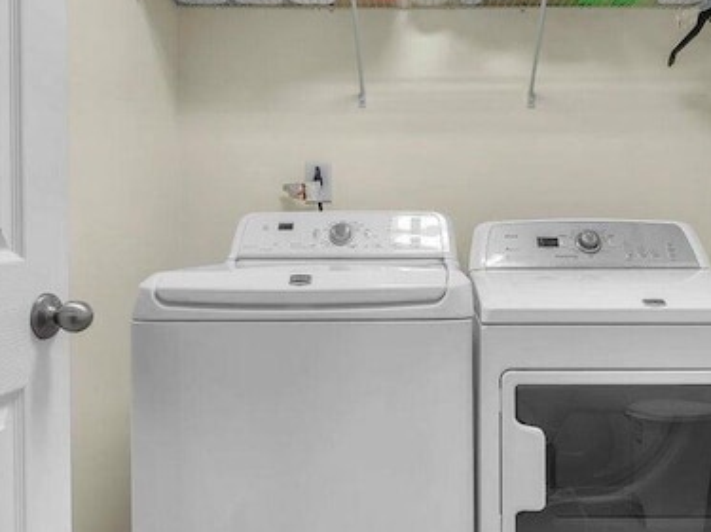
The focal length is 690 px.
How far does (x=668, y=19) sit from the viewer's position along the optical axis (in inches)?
85.2

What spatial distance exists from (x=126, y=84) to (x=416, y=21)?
36.8 inches

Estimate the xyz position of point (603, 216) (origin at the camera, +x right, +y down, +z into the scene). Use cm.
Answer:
(83, -16, 221)

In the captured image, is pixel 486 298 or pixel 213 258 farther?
pixel 213 258

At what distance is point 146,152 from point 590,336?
1.38 metres

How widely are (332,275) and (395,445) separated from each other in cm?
39

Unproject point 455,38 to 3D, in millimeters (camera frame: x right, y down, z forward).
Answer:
(336, -756, 2240)

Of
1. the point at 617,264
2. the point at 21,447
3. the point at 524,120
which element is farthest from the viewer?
the point at 524,120

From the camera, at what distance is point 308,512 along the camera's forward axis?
4.72ft

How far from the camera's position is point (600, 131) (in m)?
2.20

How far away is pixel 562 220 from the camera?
1936 mm

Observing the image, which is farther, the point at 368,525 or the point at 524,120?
the point at 524,120

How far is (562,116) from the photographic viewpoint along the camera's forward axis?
7.26 feet

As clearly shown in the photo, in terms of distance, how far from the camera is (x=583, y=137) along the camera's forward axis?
2207mm

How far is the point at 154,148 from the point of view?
2128 millimetres

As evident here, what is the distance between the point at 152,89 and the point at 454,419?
135cm

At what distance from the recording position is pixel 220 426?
4.77 ft

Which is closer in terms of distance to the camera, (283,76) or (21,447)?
(21,447)

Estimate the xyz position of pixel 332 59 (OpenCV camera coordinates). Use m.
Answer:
(-0.07, -0.69, 2.28)

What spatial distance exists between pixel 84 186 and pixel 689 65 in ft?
6.11

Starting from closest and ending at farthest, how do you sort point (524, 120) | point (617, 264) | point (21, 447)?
point (21, 447) → point (617, 264) → point (524, 120)

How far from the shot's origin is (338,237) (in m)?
1.98

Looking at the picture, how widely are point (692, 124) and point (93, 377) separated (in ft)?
6.40
